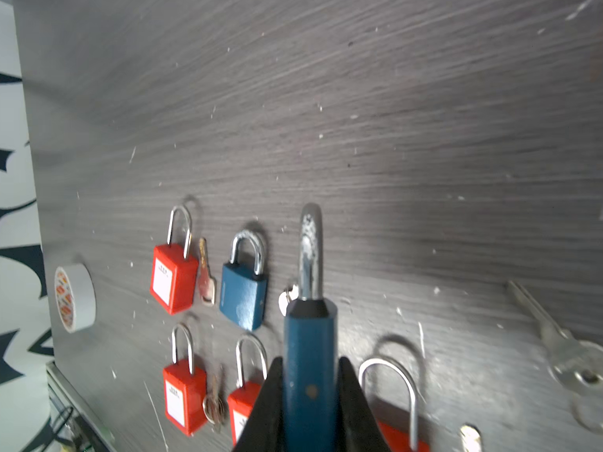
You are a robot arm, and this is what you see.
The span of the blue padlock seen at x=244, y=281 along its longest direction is 6.3 cm.
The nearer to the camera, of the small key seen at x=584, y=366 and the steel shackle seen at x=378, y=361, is the small key.
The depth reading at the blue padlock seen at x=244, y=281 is 17.7 cm.
